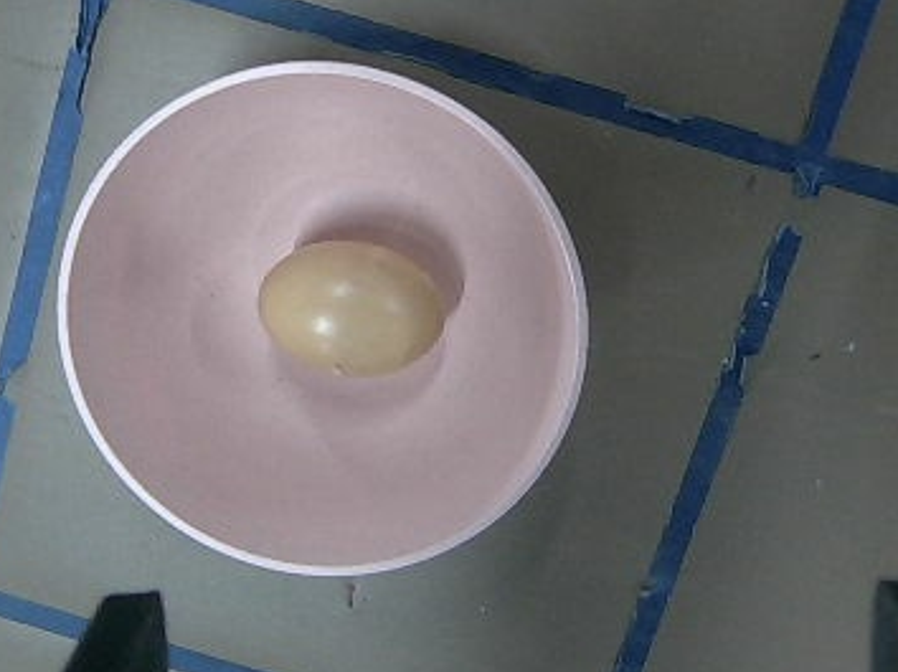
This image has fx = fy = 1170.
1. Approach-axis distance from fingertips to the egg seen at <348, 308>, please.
Looking down the gripper's axis, the fingertips are behind the egg seen at <348, 308> by 19.0 centimetres.
